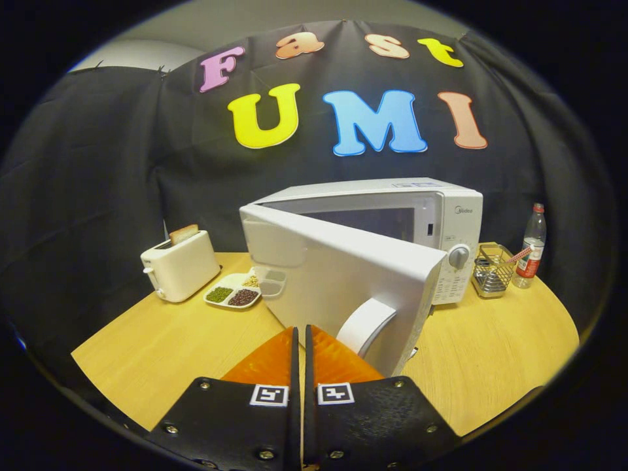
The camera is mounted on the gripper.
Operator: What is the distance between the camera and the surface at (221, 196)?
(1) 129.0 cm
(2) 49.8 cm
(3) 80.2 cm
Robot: (3) 80.2 cm
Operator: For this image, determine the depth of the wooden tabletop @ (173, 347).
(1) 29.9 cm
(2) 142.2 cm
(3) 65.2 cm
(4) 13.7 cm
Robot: (1) 29.9 cm
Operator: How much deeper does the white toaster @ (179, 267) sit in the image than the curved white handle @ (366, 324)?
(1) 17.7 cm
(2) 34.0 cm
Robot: (2) 34.0 cm
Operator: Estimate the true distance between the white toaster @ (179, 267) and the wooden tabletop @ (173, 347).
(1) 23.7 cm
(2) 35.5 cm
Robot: (1) 23.7 cm
